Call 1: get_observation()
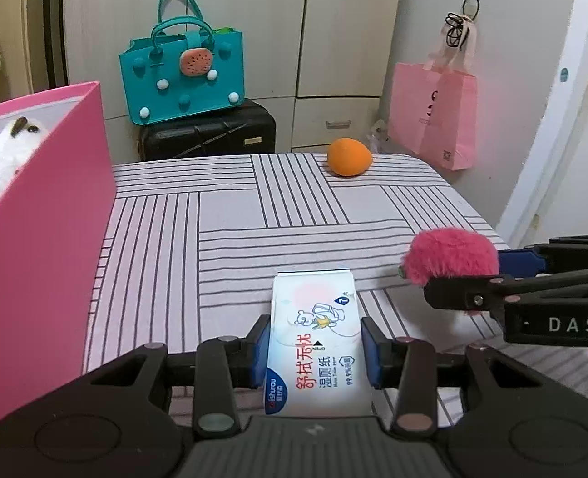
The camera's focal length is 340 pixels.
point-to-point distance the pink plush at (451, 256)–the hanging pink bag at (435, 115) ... 32.0 inches
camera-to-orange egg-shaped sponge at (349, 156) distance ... 13.3 inches
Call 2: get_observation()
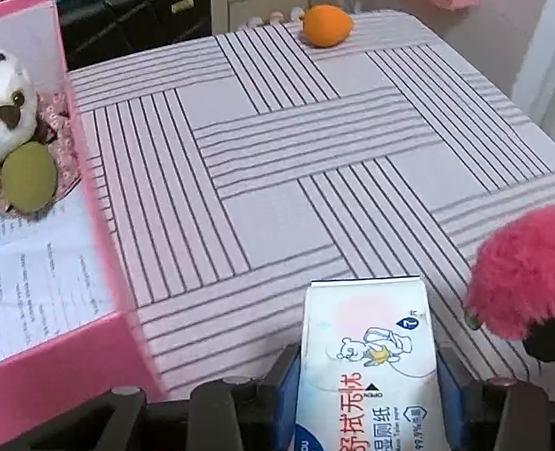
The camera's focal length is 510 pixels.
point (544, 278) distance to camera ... 5.8 inches
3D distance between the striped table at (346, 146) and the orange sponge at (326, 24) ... 5.8 inches
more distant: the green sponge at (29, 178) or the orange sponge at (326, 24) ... the orange sponge
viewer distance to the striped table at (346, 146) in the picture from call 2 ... 14.8 inches
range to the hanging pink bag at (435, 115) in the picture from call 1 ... 33.0 inches
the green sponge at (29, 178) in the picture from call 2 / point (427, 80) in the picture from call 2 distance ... 13.5 inches
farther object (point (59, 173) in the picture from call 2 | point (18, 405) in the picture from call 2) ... point (59, 173) in the picture from call 2
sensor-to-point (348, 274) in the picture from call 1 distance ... 6.8 inches
